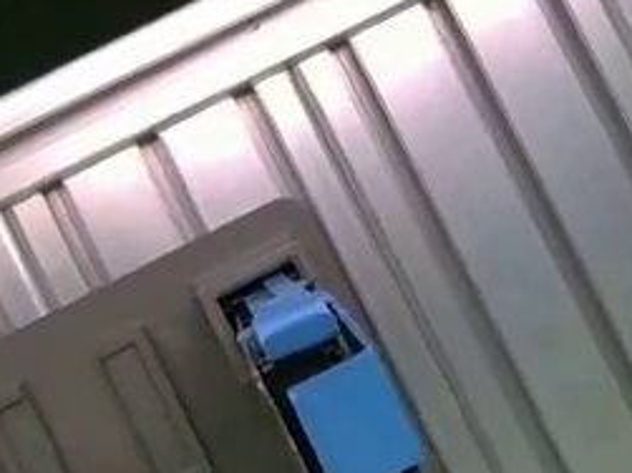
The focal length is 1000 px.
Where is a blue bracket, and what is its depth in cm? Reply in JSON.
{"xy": [363, 441], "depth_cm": 21.0}
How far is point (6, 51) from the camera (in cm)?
113.4
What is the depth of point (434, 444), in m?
0.361
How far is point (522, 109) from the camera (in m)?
0.367
